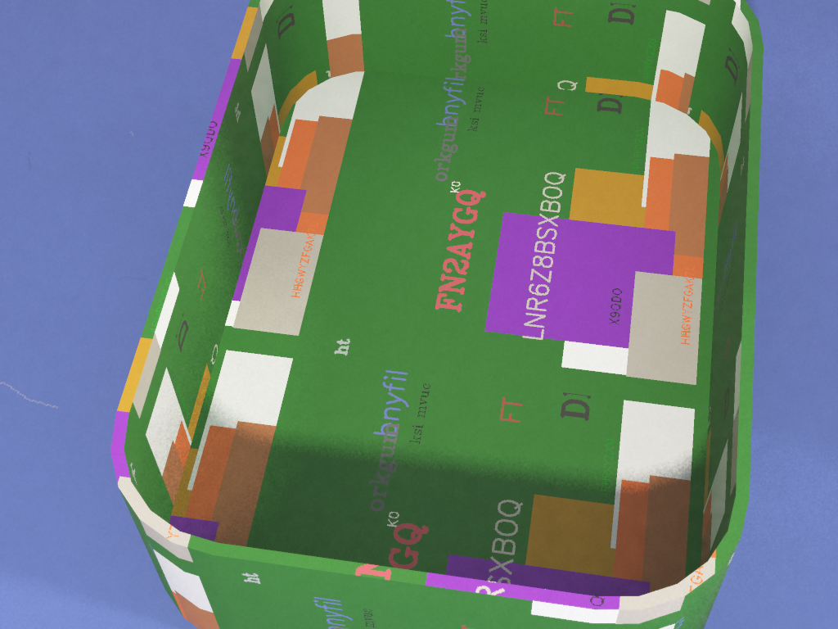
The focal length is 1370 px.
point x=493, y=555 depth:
0.327 meters
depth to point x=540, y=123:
0.403 meters
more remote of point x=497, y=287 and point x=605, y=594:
Point x=497, y=287
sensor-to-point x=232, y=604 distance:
0.296 meters
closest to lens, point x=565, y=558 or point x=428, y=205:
Point x=565, y=558
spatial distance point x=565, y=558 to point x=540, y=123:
0.137 meters
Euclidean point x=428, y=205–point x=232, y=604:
0.137 meters
